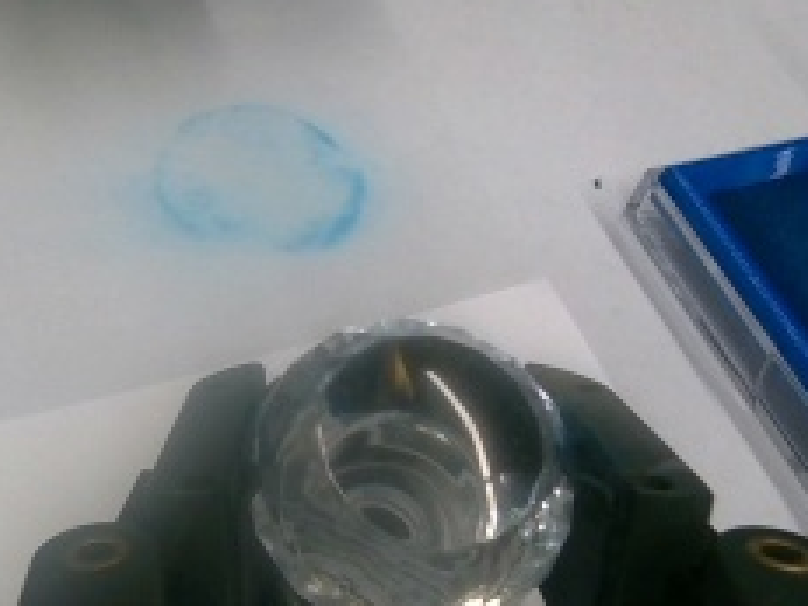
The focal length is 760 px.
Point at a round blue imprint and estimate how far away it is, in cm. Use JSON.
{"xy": [264, 187], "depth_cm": 17.6}
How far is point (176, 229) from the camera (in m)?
0.167
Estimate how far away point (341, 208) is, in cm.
17.5
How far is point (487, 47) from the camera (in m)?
0.208
